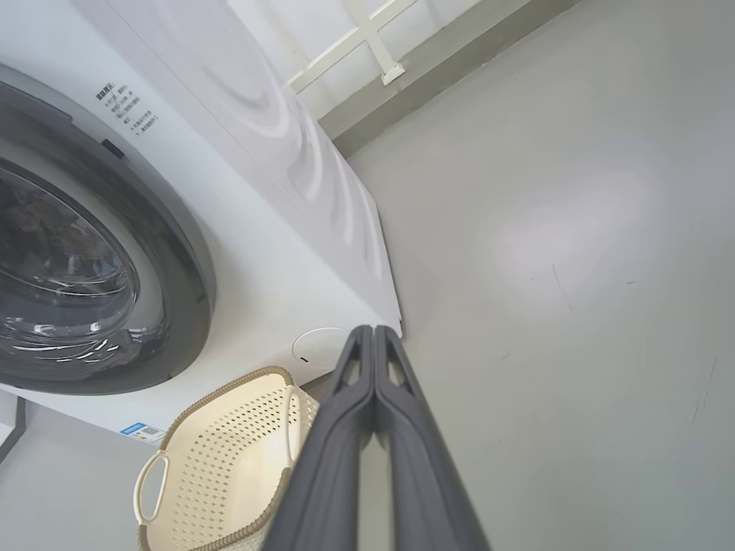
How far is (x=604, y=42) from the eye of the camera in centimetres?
76.0

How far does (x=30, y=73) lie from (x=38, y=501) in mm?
1265

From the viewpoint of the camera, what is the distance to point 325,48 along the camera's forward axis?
1.006 metres

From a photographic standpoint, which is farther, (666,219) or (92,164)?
(666,219)

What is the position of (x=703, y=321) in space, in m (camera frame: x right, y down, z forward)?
(0.344, 0.047, 0.376)

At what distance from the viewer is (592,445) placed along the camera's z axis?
14.48 inches

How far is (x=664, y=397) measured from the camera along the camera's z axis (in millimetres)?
357

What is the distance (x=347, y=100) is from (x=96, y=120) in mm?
922

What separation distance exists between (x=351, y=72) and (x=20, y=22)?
931 mm

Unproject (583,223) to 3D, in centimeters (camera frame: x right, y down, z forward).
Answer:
(30.7, -7.3, 53.0)

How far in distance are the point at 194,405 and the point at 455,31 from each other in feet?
3.739

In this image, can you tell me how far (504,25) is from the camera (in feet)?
3.189

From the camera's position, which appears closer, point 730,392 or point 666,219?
point 730,392

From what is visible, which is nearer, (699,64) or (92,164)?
(92,164)

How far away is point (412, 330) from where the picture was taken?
594mm

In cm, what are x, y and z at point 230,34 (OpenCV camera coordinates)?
(-19.0, -33.6, 50.7)

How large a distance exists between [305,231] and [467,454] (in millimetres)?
321

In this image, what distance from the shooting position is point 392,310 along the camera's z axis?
22.62 inches

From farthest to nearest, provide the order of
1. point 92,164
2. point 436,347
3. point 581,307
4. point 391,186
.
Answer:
point 391,186
point 436,347
point 581,307
point 92,164

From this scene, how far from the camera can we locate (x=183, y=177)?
0.360m

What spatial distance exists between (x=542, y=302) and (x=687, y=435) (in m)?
0.206

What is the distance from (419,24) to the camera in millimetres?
1060

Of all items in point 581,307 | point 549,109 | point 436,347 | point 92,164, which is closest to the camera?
point 92,164
